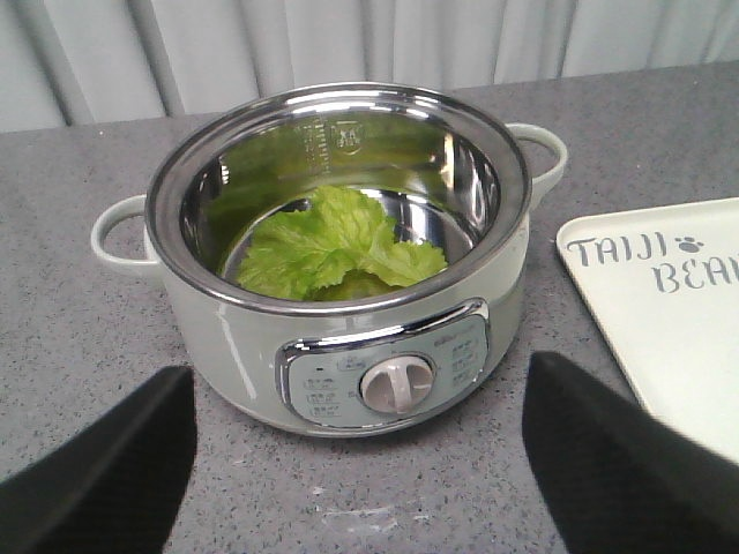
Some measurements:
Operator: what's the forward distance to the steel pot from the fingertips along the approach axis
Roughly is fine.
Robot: Around 15 cm
